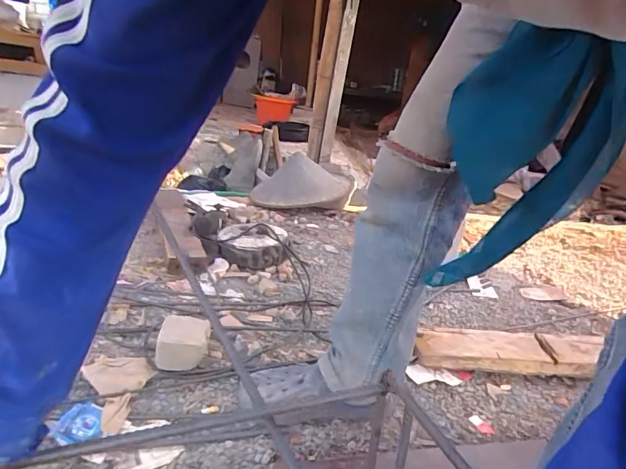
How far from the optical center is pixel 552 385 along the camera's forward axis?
0.906m

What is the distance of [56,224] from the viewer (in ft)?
0.893

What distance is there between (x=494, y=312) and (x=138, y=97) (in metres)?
1.118

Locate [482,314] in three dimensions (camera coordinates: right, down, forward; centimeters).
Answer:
(44.4, 21.1, 116.2)

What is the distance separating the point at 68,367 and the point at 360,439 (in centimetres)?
54.6

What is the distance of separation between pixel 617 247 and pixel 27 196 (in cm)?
214.4

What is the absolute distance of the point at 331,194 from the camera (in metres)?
1.780

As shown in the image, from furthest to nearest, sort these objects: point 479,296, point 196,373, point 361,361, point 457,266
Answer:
point 479,296
point 196,373
point 361,361
point 457,266

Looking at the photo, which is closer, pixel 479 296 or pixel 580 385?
pixel 580 385

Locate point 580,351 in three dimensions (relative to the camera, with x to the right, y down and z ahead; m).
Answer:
(0.567, 0.247, 0.941)

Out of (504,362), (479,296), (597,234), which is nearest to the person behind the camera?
(504,362)

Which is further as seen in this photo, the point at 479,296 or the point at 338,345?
the point at 479,296

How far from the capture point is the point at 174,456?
643mm

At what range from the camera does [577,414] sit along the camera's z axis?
18.75 inches

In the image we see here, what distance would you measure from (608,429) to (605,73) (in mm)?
384

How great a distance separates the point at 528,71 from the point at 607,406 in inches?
14.96

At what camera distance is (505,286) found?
1.315 meters

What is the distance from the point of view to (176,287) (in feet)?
3.563

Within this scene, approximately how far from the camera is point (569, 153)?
47.6cm

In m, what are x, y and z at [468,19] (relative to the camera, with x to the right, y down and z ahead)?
(0.176, -0.244, 0.501)

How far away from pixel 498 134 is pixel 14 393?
0.490m

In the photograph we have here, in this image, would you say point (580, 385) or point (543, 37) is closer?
point (543, 37)

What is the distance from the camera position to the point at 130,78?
26.3 cm
